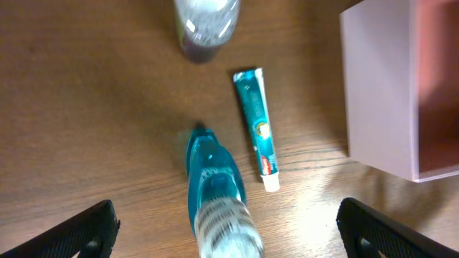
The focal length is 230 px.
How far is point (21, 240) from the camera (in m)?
0.251
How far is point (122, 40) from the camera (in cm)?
24.5
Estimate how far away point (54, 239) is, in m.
0.063
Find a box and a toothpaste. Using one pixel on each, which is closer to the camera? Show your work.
Box: at (400, 32), depth ≈ 21.1 cm
Toothpaste: at (247, 79), depth ≈ 26.8 cm
Compare the depths: 21.1 < 26.8
Closer: box
